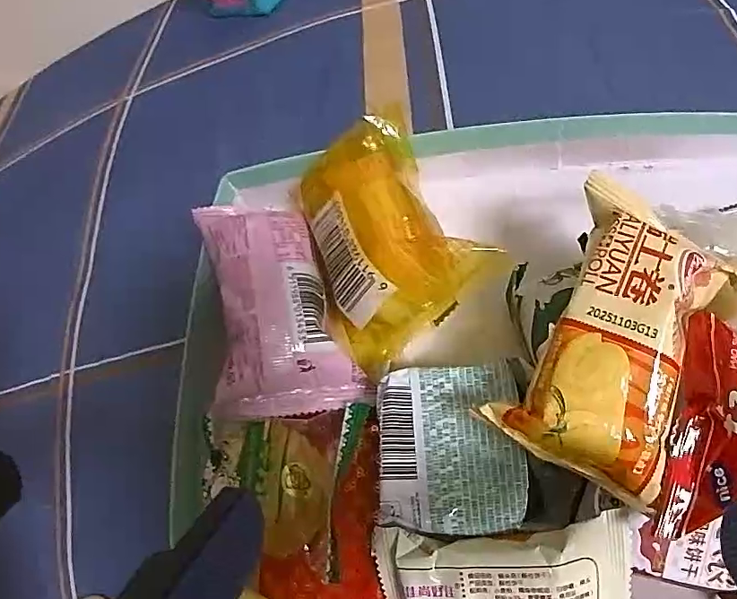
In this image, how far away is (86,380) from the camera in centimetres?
28.0

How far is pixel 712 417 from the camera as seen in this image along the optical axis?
5.21 inches

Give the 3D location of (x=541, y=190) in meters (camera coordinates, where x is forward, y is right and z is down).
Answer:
(0.244, 0.079, -0.051)

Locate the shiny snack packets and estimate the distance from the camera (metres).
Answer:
(380, 247), 0.197 metres

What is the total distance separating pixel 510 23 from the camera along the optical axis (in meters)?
0.306

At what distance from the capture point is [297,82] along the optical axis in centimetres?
33.1

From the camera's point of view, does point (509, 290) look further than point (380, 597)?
Yes

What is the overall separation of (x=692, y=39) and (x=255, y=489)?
1.104ft

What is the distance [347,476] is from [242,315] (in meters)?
0.070

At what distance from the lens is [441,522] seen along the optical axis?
0.550 feet

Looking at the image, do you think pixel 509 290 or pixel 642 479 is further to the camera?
pixel 509 290

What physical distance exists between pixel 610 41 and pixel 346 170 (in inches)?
7.48

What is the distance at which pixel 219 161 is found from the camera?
0.318m

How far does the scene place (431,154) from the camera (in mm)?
250

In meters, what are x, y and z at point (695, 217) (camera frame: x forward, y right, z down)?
(0.205, 0.138, -0.038)

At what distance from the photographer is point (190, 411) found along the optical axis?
0.222 m

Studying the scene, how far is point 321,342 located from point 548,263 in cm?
10.1

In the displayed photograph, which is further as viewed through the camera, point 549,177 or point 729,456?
point 549,177
